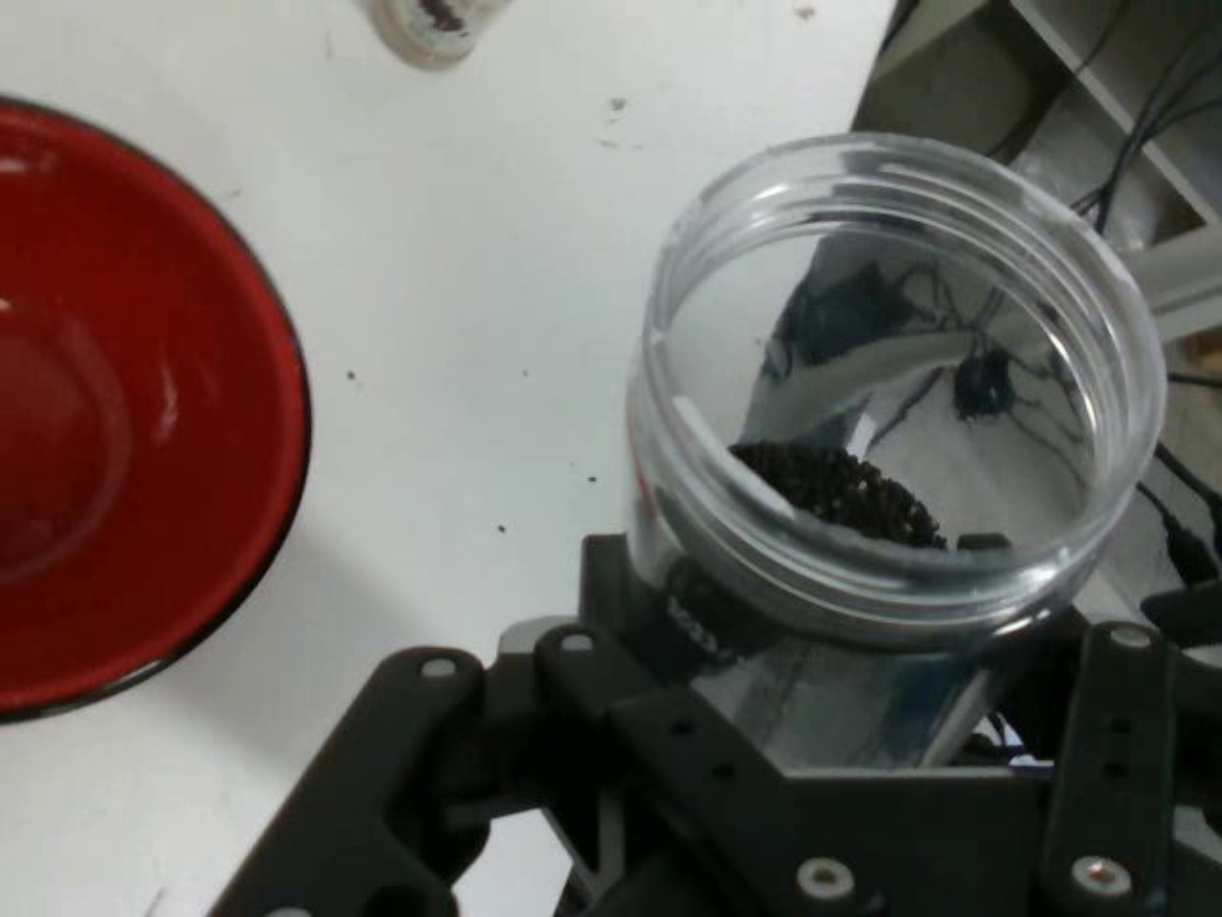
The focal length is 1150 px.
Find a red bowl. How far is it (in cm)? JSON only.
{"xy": [113, 402], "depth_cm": 33.4}
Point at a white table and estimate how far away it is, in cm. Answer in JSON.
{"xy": [478, 285], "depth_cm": 42.2}
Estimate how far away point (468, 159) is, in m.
0.43
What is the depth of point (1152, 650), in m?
0.14
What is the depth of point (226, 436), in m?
0.32
